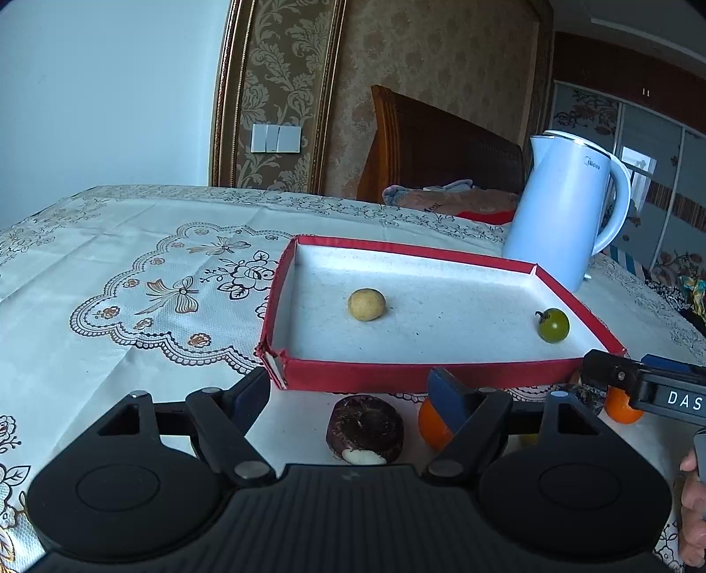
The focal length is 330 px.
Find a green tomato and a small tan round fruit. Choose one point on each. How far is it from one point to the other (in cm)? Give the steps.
Green tomato: at (552, 327), depth ~ 27.8 cm
Small tan round fruit: at (366, 303), depth ~ 27.2 cm
Offset in the image plane ~ 18.6 cm
Depth offset = 27.8 - 27.2 = 0.6 cm
Distance = sqrt(offset in the image plane**2 + depth offset**2) = sqrt(18.6**2 + 0.6**2) = 18.6 cm
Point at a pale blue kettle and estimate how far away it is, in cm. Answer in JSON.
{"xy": [560, 210], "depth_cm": 39.9}
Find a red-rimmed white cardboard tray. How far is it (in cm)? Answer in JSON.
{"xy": [459, 311], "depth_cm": 31.9}
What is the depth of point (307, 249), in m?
0.349
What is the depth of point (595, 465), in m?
0.050
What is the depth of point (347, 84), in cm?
106.1
